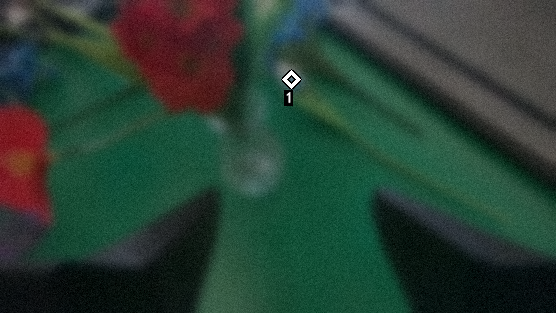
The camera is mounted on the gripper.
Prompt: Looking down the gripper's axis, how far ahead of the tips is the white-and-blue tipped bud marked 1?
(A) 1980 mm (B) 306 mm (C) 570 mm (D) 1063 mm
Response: (B)

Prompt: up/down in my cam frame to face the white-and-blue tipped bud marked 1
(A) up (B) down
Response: (A)

